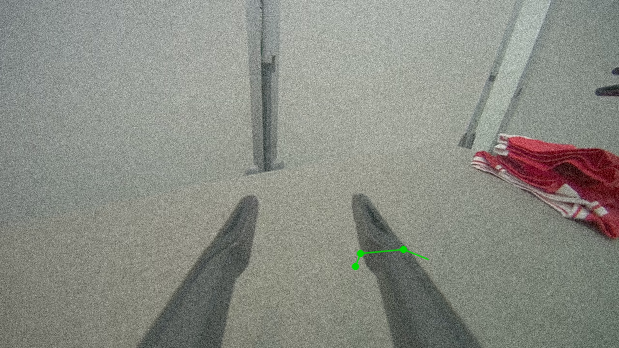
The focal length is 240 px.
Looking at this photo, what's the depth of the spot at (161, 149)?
488 millimetres
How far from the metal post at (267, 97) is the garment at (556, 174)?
547 millimetres
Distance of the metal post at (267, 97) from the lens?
575 millimetres
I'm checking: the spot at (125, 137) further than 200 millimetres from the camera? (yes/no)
yes
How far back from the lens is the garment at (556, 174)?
303 millimetres
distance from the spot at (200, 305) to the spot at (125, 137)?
522 millimetres
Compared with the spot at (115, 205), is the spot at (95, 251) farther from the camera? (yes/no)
no
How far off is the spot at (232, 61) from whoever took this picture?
490 millimetres
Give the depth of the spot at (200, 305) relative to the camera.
55 millimetres
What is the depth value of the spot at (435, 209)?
261 millimetres
